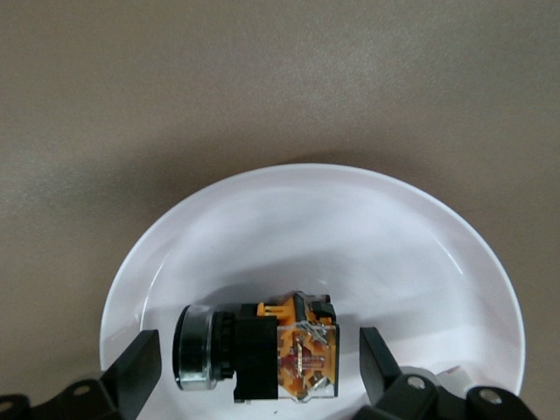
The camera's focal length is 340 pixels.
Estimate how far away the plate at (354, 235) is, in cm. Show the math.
Physical size ≈ 17.6 cm
Opposite edges: (109, 291), (514, 291)
Size in pixels = 514 - 109 = 405 px
Distance from the camera = focal length · physical size / size in pixels = 340 · 17.6 / 405 = 14.8 cm
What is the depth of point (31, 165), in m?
0.15
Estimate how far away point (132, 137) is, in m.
0.15
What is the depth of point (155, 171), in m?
0.15
